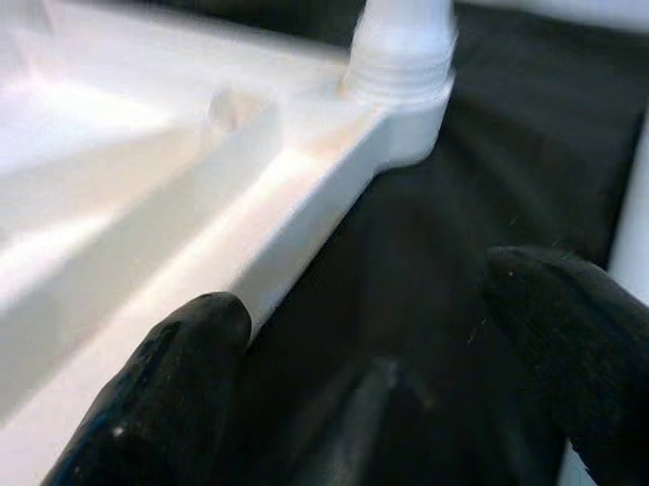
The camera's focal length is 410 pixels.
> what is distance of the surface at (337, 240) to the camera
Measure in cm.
19.5 centimeters.
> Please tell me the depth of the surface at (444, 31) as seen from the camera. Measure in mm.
202 millimeters.
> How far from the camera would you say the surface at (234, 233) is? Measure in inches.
7.3 inches.
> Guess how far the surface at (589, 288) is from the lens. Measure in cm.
7.1 centimeters.
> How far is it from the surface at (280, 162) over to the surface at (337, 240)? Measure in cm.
6.0 centimeters.
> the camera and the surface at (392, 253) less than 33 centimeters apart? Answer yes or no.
Yes.
